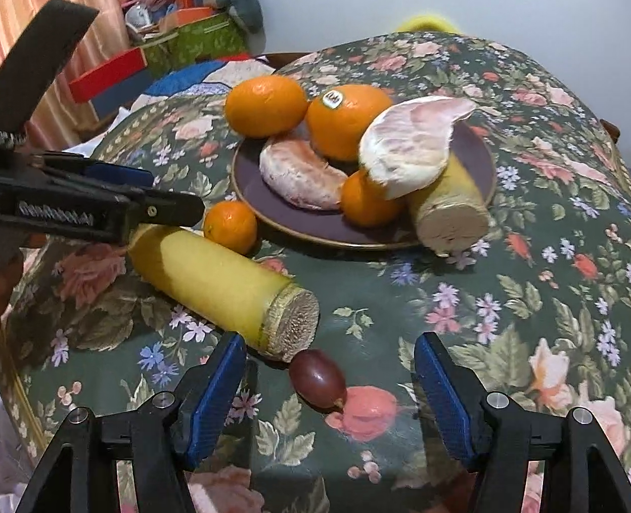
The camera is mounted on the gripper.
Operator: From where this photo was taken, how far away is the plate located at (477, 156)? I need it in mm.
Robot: 201 mm
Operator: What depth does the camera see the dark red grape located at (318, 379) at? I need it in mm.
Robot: 112 mm
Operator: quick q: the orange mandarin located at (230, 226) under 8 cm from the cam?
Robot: no
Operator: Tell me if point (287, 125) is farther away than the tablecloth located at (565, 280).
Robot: yes
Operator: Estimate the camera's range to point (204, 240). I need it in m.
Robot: 0.152 m
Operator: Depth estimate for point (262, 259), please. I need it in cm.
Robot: 17.5 cm
